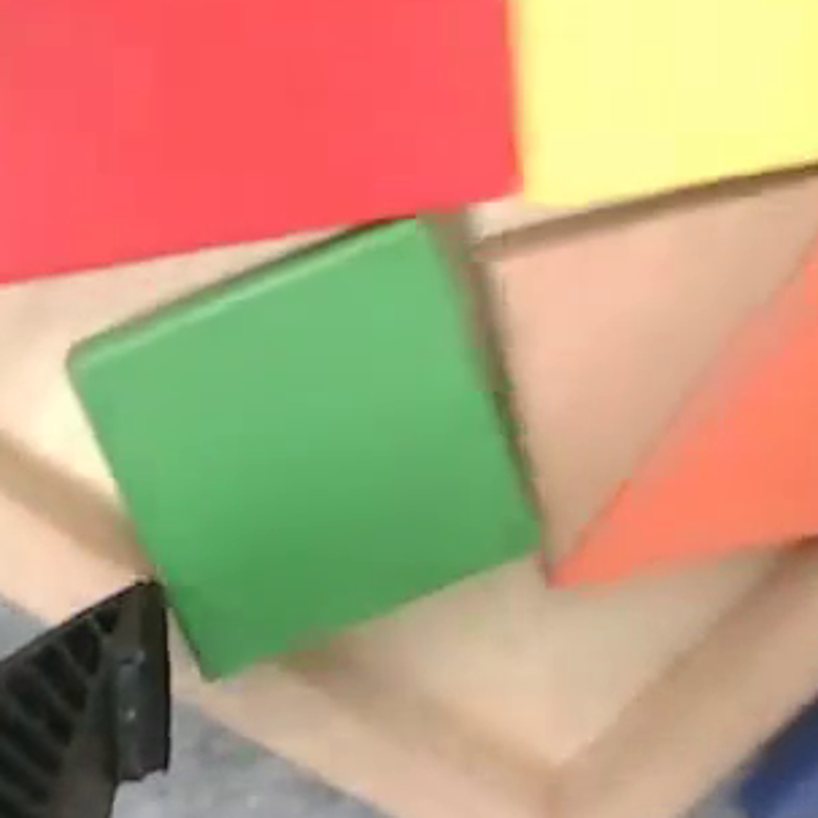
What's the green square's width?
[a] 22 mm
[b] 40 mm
[b]
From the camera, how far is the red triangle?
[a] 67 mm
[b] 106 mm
[b]
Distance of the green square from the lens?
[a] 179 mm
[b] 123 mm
[b]
